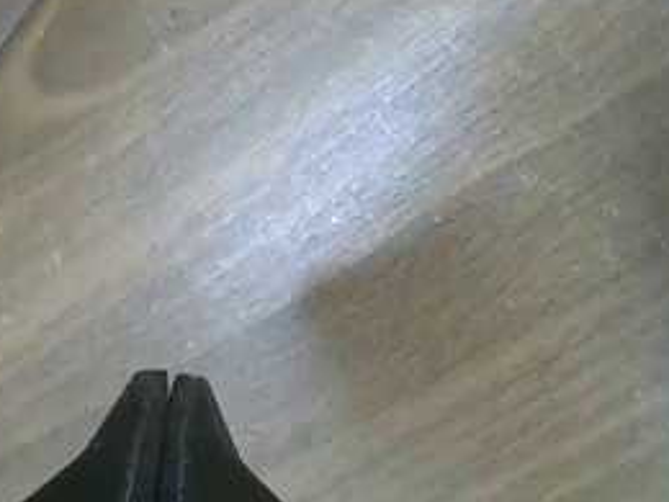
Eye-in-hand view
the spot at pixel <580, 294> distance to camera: 0.183 metres
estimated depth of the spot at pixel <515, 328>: 0.186 metres
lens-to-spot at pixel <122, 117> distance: 0.195 metres
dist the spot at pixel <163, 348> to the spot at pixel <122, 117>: 0.047 metres
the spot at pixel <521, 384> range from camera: 0.188 metres
